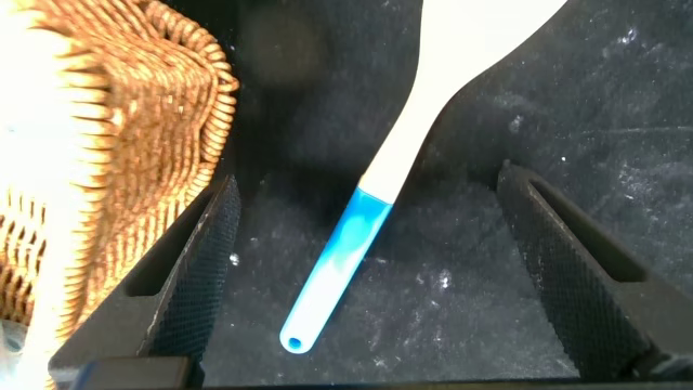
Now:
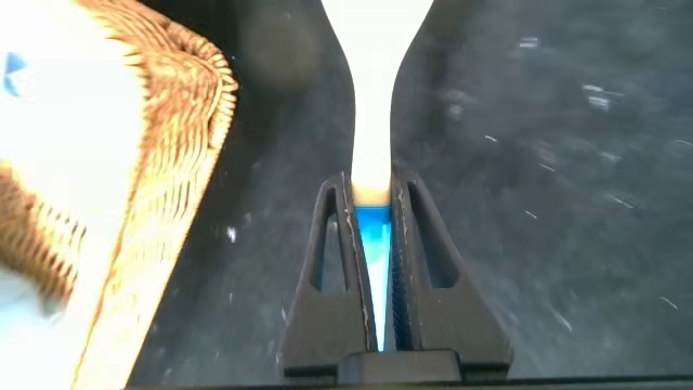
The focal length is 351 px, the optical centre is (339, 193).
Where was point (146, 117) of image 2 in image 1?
[111, 140]
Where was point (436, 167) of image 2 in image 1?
[487, 189]
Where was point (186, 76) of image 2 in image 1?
[169, 77]
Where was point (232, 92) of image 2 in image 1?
[230, 93]
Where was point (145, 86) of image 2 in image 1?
[100, 102]
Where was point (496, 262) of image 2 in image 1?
hidden
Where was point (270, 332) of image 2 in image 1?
[277, 365]
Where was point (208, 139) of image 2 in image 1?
[201, 151]
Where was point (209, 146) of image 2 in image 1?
[202, 159]
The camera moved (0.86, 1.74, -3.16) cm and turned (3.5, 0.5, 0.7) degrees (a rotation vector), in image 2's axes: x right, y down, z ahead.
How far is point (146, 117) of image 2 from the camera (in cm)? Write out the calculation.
Same point in image 1: (111, 140)
Lens distortion: small
Corrected for the turn = (111, 140) rotated by (-3.5, -0.5, -0.7) degrees = (108, 164)
Disparity in y = 164 − 117 = 47 px
Pixels from centre = 164 − 193 = -29 px
Depth = (focal length × move down − pixels from centre × move ahead) / disparity = (351 × 1.74 − (-29) × (-3.16)) / 47 = (610.74 − 91.64) / 47 = 519.1 / 47 = 11.0 cm
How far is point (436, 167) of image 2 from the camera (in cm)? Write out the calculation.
Same point in image 1: (487, 189)
Lens distortion: small
Corrected for the turn = (487, 189) rotated by (-3.5, -0.5, -0.7) degrees = (484, 209)
Disparity in x = 484 − 436 = 48 px
Pixels from centre = 484 − 339 = 145 px
Depth = (focal length × move right − pixels from centre × move ahead) / disparity = (351 × 0.86 − 145 × (-3.16)) / 48 = (301.86 − (-458.2)) / 48 = 760.06 / 48 = 15.8 cm
